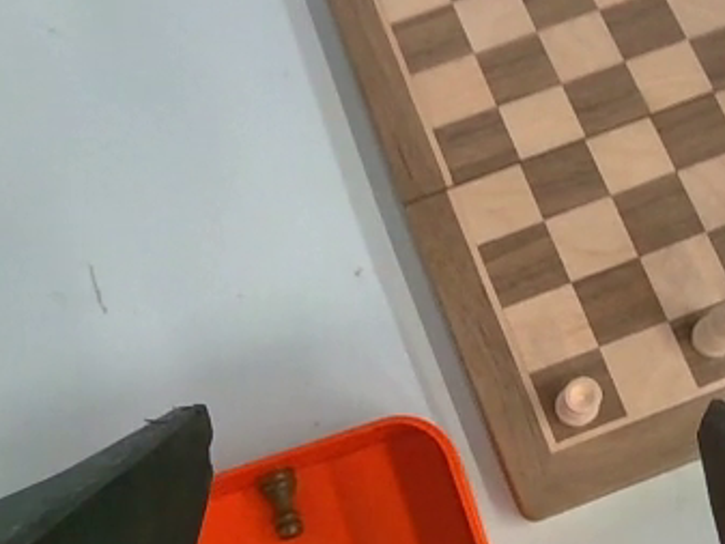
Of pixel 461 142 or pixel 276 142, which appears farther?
pixel 276 142

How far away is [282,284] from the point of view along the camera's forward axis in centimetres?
39.1

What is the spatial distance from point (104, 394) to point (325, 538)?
121 millimetres

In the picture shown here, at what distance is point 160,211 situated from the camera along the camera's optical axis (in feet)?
1.355

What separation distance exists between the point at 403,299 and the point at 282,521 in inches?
4.26

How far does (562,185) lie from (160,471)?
0.866 feet

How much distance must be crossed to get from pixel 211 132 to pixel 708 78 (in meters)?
0.234

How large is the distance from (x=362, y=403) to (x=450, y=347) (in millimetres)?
46

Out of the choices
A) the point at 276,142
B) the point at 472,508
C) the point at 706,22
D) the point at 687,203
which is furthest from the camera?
the point at 276,142

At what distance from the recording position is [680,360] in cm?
32.4

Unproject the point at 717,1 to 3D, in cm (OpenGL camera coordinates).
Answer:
(16.2, 12.4, -37.2)

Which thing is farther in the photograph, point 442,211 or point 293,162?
point 293,162

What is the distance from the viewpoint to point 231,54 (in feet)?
1.424

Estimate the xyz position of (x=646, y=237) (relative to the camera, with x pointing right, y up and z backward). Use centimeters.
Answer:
(11.9, 1.5, -34.2)

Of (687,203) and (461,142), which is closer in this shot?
(687,203)

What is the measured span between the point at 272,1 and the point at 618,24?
0.175m

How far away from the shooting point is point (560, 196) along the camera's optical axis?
35.5 cm

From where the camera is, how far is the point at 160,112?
16.93 inches

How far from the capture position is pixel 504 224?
35.5 centimetres

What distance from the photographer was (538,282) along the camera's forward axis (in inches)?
13.57

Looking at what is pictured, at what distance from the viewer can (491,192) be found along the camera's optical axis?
0.361 m

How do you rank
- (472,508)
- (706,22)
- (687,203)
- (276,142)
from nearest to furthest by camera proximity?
(472,508) < (687,203) < (706,22) < (276,142)

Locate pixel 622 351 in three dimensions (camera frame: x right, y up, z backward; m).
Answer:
(0.105, -0.032, -0.329)
